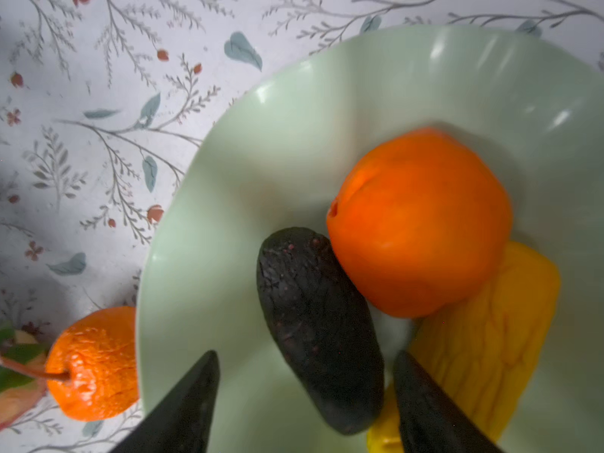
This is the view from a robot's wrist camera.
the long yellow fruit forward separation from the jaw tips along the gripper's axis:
0.010 m
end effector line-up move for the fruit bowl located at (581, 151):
right 0.114 m / up 0.064 m
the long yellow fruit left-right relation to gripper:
right
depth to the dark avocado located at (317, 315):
0.104 m
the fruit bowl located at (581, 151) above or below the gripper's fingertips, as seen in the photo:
above
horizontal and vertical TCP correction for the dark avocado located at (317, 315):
right 0.005 m / up 0.008 m
